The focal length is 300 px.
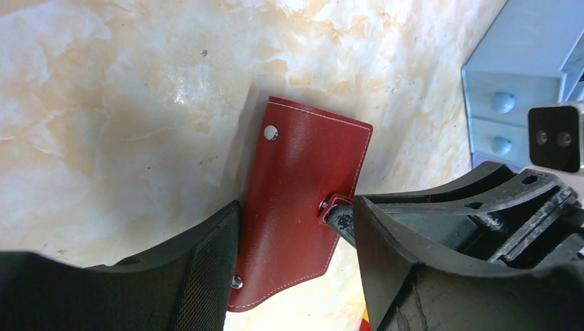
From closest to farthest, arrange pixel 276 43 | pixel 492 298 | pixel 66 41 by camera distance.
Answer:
pixel 492 298 → pixel 66 41 → pixel 276 43

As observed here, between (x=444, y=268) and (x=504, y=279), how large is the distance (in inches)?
0.70

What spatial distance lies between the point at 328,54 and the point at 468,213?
114mm

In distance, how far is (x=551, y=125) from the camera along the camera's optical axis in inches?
7.48

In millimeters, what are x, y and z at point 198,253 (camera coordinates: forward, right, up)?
(87, -29, -26)

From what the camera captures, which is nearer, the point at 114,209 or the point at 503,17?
the point at 114,209

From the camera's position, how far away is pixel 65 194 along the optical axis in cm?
10.0

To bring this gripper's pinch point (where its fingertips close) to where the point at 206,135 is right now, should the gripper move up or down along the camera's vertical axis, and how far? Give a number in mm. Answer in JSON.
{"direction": "up", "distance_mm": 32}

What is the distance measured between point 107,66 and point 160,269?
0.232 ft

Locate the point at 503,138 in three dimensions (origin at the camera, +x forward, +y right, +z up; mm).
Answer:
(321, 225, 29)

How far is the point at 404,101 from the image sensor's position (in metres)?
0.228

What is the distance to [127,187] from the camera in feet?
0.371

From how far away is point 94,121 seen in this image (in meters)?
0.098

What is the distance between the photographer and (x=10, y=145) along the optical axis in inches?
3.41

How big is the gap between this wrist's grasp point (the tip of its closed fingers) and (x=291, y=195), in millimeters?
6

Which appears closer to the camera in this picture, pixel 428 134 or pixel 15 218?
pixel 15 218

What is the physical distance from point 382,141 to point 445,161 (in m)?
0.148

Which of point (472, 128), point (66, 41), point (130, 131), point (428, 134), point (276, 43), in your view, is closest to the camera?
point (66, 41)

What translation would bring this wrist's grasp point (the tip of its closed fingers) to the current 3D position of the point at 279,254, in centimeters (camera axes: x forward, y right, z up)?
(1.2, -1.0, -2.9)

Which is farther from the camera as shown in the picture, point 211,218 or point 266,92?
point 266,92

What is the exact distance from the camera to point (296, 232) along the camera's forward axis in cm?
16.5

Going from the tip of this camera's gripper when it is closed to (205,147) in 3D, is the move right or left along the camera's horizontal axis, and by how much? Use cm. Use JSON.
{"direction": "left", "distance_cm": 4.0}

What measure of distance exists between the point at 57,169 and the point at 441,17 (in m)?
0.253

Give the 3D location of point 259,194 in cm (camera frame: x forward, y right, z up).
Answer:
(14.4, -1.8, -1.4)

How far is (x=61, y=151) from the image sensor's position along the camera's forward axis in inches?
3.74

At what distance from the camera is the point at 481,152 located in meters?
0.368

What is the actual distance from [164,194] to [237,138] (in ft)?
0.130
